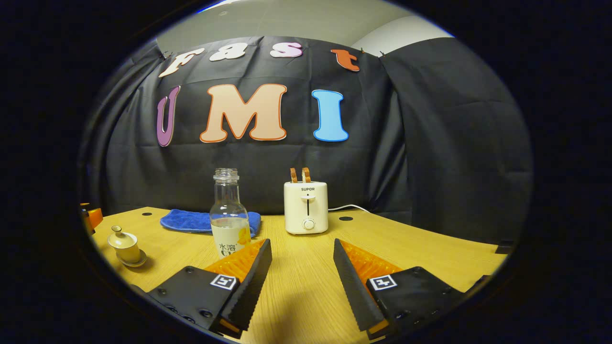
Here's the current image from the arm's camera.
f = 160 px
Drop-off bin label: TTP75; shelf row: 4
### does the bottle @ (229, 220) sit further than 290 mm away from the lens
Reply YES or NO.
NO.

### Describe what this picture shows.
A fisheye view from a gripper shows a wooden table holding a toaster, a bottle, a blue cloth and a small lidded pot, with colorful letters on a black curtain behind.

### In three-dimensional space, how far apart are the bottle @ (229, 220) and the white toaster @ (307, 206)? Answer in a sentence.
The straight-line distance between the bottle @ (229, 220) and the white toaster @ (307, 206) is 226 mm.

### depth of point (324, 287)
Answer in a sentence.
The distance from the camera to point (324, 287) is 163 mm.

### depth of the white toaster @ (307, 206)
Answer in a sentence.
From where the picture was taken, the white toaster @ (307, 206) is about 370 mm away.

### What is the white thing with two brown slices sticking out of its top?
A toaster

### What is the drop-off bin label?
The drop-off bin label is TTP75.

